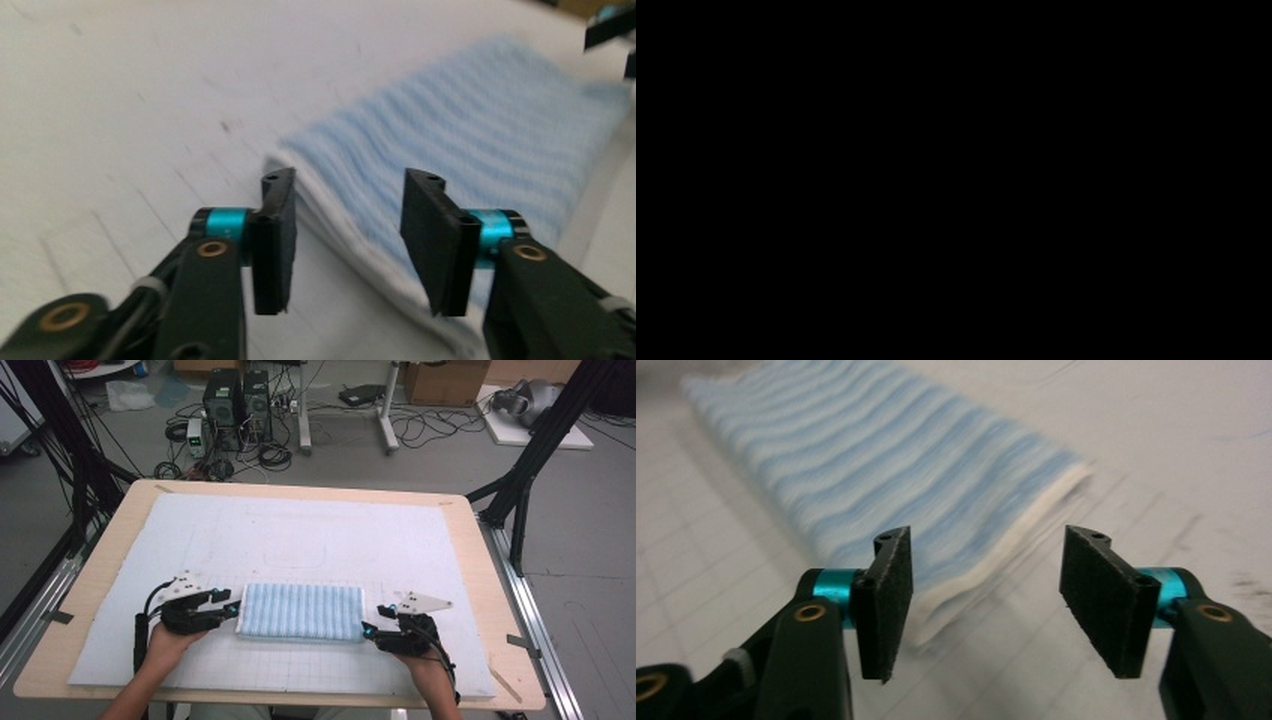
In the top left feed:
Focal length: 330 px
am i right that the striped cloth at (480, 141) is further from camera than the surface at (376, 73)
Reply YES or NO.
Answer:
NO.
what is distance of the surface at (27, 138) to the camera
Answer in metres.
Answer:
0.164 metres.
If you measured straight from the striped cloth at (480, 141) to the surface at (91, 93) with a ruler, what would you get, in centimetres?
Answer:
24.8 centimetres.
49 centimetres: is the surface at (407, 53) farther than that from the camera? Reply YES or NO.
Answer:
NO.
